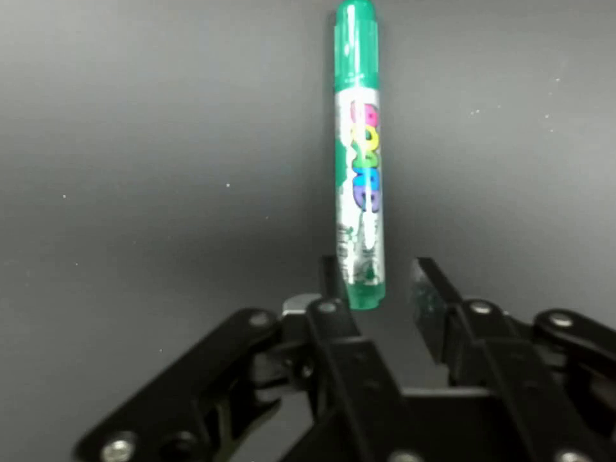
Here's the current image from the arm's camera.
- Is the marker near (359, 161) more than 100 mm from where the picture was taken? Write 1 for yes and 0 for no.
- 1
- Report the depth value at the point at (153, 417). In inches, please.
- 3.4 in
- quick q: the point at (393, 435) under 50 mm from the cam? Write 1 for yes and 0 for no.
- 0
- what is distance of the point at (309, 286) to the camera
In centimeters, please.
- 20.5 cm
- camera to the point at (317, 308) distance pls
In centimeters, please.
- 12.7 cm
